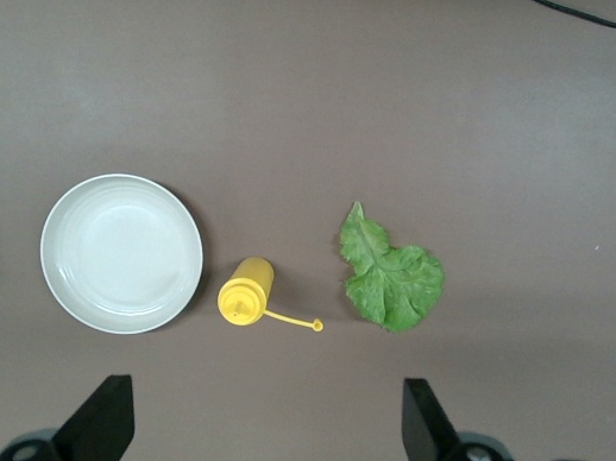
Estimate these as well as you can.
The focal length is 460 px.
Using depth, how far is the leaf at column 393, row 288 from the cream-white plate at column 121, row 242?

34.4 centimetres.

Would a 8 centimetres slot accommodate the cream-white plate at column 121, row 242 widthwise? (yes/no)

No.

